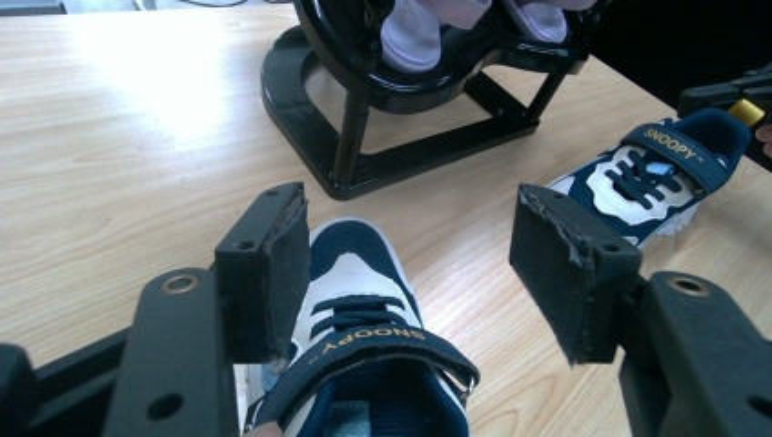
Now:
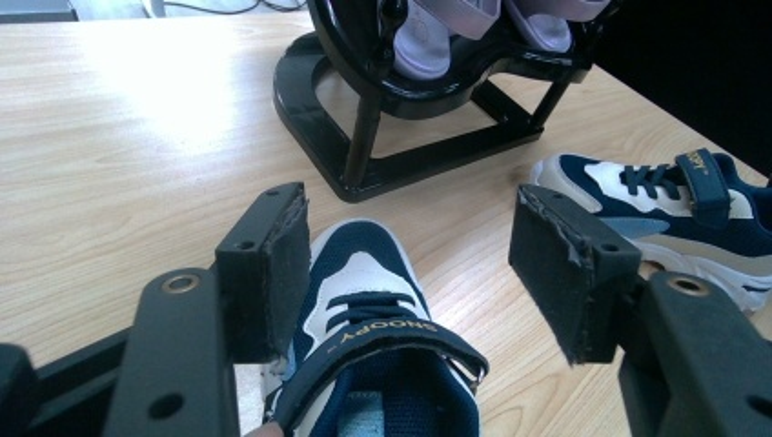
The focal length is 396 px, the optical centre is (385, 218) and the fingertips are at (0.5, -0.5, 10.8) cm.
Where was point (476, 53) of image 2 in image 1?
[468, 44]
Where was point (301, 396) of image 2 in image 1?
[280, 410]
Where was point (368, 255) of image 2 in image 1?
[357, 257]
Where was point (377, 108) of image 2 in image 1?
[366, 102]
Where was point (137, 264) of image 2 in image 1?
[117, 268]
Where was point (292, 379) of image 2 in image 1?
[273, 390]
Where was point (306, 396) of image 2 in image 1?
[285, 411]
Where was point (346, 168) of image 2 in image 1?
[336, 165]
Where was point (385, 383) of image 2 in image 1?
[372, 392]
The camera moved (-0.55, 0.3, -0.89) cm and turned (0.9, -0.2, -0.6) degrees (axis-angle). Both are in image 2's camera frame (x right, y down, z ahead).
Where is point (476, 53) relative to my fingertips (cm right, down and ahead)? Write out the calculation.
Match in image 1: (468, 44)
Lens distortion: small
With the camera's turn undone = (468, 44) rotated by (-0.9, 0.2, 0.6) degrees = (471, 52)
Parallax in x = 471 - 476 = -5 px, too small to triangulate
Depth ≈ 29.1 cm
Right of the camera = (x - centre x) * depth / focal length = (476 - 385) * 29.1 / 396 = 6.7 cm
Down from the camera = (y - centre y) * depth / focal length = (53 - 218) * 29.1 / 396 = -12.1 cm
Offset = (right, down, depth) - fingertips = (6.7, -12.1, 29.1) - (0.5, -0.5, 10.8) = (6.2, -11.6, 18.3) cm
If I closed now, would that point be between the fingertips? no
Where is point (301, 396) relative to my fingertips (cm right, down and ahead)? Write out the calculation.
Match in image 1: (280, 410)
Lens distortion: small
With the camera's turn undone = (280, 410) rotated by (-0.9, 0.2, 0.6) degrees = (279, 416)
Parallax in x = 279 - 301 = -22 px
Pixels from centre = 279 - 385 = -106 px
Depth = (focal length * move right - pixels from centre * move ahead) / parallax = (396 * (-0.55) - (-106) * (-0.89)) / (-22) = (-217.8 - 94.34) / (-22) = -312.14 / (-22) = 14.2 cm
Right of the camera = (x - centre x) * depth / focal length = (301 - 385) * 14.2 / 396 = -3.0 cm
Down from the camera = (y - centre y) * depth / focal length = (396 - 218) * 14.2 / 396 = 6.4 cm
Offset = (right, down, depth) - fingertips = (-3.0, 6.4, 14.2) - (0.5, -0.5, 10.8) = (-3.5, 6.9, 3.4) cm
If I closed now, would that point be between the fingertips? no
